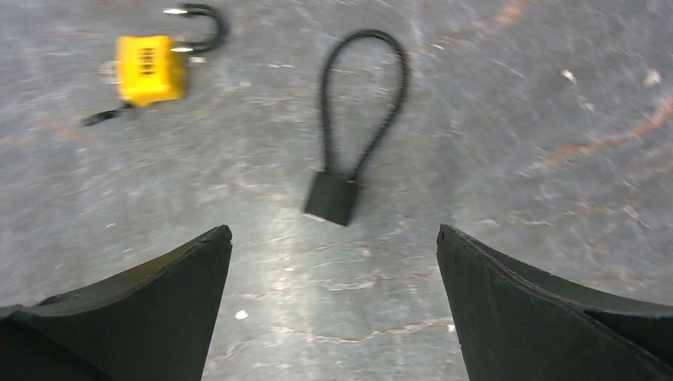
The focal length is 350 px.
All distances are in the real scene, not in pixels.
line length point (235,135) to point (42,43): 198 mm.
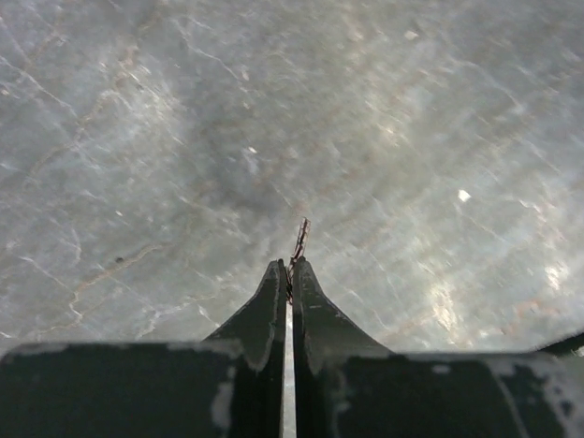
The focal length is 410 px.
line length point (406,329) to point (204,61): 163 mm.
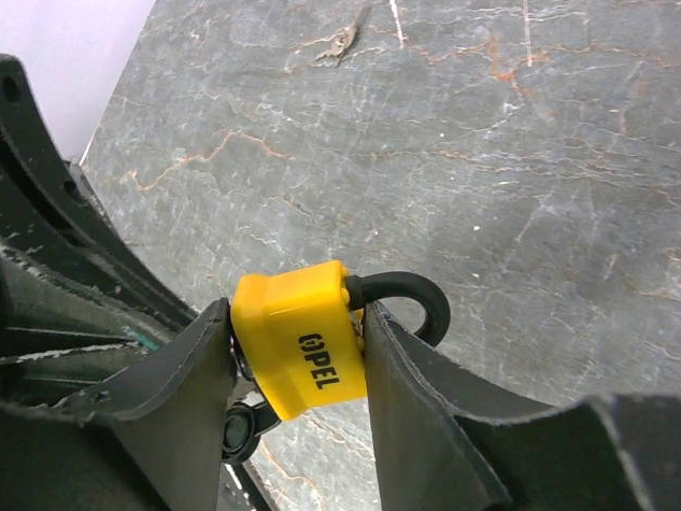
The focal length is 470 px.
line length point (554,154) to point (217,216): 265 mm.
